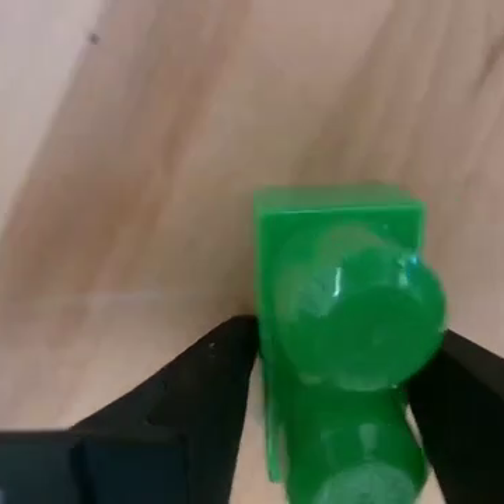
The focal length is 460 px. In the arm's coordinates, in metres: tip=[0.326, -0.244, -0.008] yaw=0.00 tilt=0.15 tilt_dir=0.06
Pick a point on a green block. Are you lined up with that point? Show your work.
Green block: at (349, 287)
Spot straight below the gripper: (321, 335)
Error right in the image ~ -0.003 m
Error up in the image ~ 0.026 m
Image right, in the arm's axes = (cos(yaw), sin(yaw)) = (cos(0.00), sin(0.00)) = (1.000, 0.000)
Image up, in the arm's axes = (-sin(yaw), cos(yaw)) = (0.000, 1.000)
Move = error right * image right + error up * image up = -0.003 * (1.000, 0.000) + 0.026 * (0.000, 1.000) = (-0.003, 0.026) m
Target = tip + move = (0.326, -0.244) + (-0.003, 0.026) = (0.323, -0.218) m
Length of the move = sqrt((-0.003)**2 + 0.026**2) = 0.026 m
Lined up (within 0.02 m)? 0.026 >= 0.02, so no
